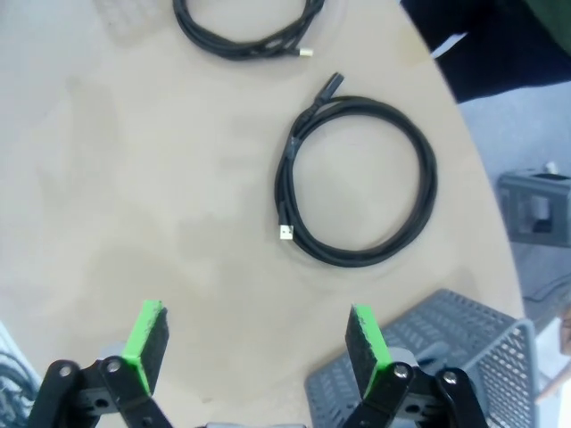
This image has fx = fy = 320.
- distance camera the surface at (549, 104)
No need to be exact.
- approximately 127 centimetres
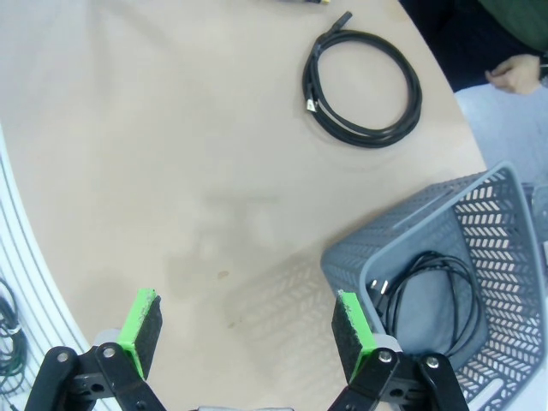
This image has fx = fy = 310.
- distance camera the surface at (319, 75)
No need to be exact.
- approximately 35 centimetres
